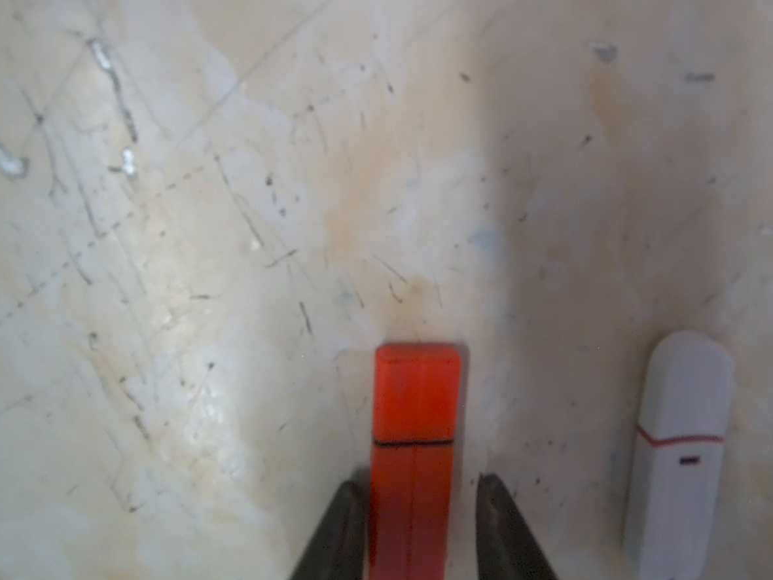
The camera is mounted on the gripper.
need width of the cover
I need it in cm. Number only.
1.7

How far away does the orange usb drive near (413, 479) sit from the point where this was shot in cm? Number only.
9.1

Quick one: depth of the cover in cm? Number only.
8.8

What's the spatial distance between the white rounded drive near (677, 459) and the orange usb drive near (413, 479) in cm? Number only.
6.0

